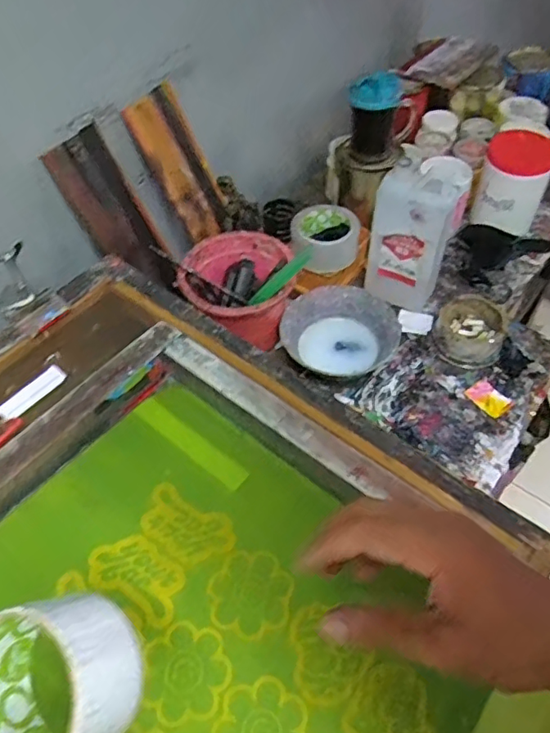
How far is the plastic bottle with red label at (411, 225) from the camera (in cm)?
78.5
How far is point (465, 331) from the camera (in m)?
0.767
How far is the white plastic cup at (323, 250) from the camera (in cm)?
85.4
